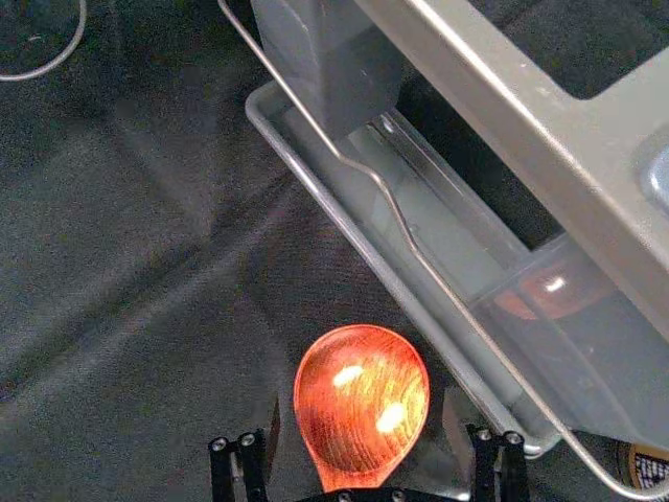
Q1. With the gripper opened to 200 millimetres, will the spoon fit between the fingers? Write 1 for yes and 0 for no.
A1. 1

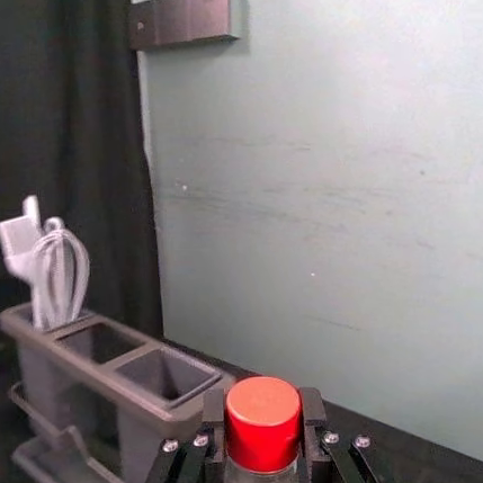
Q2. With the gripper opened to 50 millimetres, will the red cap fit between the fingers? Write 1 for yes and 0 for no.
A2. 1

